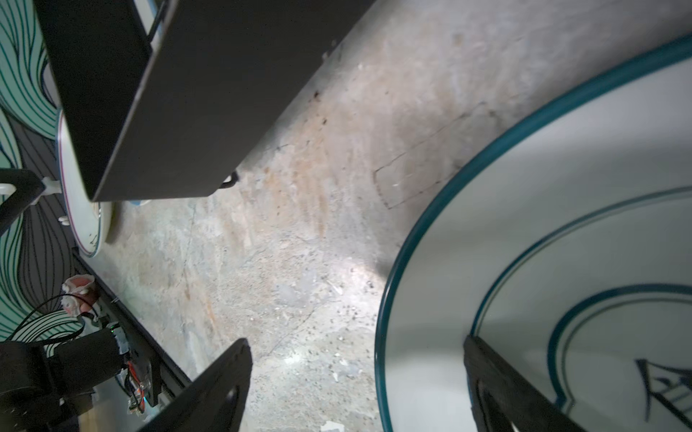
The lateral move that lines the hand up with the cream plate at (544,258) is 2.5 in to the right.
In camera coordinates, the cream plate at (544,258) has a depth of 3.2 in.
In the wrist camera image, the vertical offset of the cream plate at (544,258) from the gripper's pointing line is 1.5 in up.
